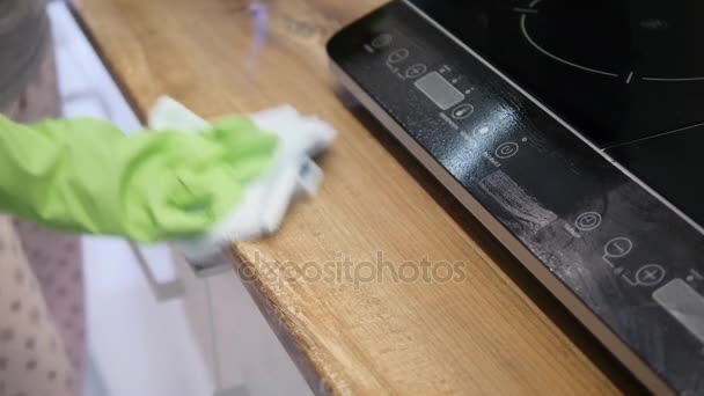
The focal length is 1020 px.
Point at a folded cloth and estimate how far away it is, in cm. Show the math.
Pixel: (261, 188)
Edges: (180, 246), (316, 118)
Span in the image = sqrt((316 - 180)**2 + (246 - 118)**2) = 187 px
Physical span ~ 17.0 cm
Distance = focal length * physical span / span in the image = 1020 * 17.0 / 187 = 92.7 cm
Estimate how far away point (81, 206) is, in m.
0.901
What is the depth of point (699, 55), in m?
0.975
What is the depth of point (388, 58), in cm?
100.6
